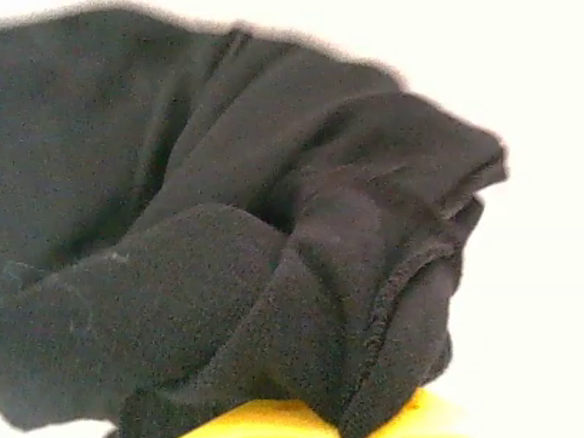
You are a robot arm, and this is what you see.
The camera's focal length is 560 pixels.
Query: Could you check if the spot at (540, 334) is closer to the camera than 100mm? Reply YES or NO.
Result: NO
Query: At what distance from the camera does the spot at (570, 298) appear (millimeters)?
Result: 285mm or so.
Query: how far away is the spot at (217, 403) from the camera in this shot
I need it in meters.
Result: It's 0.082m away.
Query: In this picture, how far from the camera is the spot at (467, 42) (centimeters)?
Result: Estimated at 33.8cm.
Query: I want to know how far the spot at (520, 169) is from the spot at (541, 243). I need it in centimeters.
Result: About 4.4cm, straight-line.
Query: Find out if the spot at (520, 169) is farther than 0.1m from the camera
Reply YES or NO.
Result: YES
